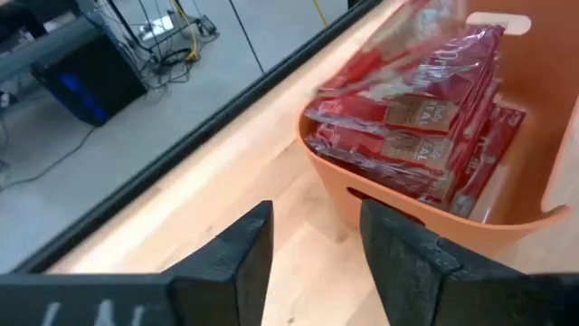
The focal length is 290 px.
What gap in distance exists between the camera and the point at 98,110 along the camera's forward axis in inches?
82.09

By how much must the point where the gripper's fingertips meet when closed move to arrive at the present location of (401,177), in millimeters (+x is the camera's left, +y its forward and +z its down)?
(-67, 97, -11)

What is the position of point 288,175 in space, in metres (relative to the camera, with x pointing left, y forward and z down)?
(0.004, 0.363, 0.012)

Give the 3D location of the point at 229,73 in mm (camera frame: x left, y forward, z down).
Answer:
(465, 2178, -685)

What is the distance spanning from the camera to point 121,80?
6.937ft

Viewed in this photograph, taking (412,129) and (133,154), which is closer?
(412,129)

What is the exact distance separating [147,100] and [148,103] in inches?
2.29

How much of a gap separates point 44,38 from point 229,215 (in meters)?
2.393

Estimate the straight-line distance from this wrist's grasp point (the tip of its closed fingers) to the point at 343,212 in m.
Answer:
0.180

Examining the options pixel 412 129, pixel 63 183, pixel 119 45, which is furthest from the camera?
pixel 119 45

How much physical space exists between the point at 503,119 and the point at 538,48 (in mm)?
75

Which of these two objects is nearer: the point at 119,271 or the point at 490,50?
the point at 490,50

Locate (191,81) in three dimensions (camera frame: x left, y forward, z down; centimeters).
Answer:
(76.2, 221.7, -63.6)

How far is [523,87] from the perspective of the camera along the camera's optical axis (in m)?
0.325

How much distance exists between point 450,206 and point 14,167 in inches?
105.22

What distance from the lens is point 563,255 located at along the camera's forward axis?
0.794ft

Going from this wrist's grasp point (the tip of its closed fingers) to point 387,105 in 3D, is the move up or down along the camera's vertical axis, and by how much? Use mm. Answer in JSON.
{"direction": "up", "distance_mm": 63}

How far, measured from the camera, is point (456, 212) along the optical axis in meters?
0.270

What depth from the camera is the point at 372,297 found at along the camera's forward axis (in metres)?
0.255

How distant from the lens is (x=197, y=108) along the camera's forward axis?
198.2 centimetres

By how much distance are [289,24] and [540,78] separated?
2429 millimetres

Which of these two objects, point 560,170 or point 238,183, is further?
point 238,183

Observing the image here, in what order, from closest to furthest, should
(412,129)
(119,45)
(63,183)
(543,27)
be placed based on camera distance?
(412,129) < (543,27) < (63,183) < (119,45)

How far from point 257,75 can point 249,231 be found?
210.7 centimetres

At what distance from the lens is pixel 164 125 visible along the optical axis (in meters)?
1.941

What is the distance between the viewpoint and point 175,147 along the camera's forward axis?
41.6 centimetres

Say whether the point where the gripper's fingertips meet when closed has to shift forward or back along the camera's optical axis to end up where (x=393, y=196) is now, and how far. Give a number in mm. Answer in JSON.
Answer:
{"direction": "forward", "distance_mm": 74}
